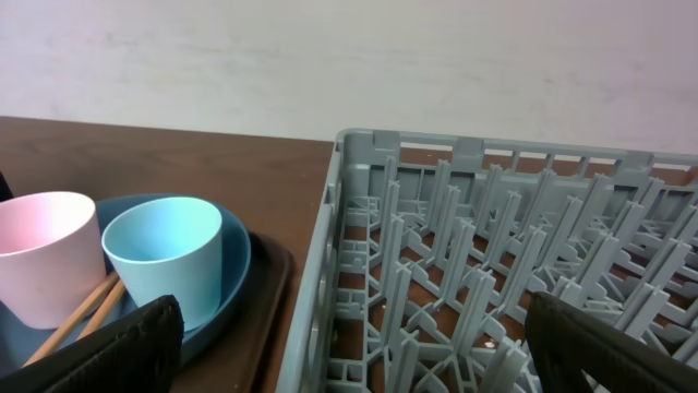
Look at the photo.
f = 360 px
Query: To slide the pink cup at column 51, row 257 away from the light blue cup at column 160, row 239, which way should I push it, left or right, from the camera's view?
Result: Left
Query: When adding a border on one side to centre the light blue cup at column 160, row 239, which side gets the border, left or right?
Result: Left
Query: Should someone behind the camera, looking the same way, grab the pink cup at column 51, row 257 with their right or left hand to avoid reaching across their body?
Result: Left
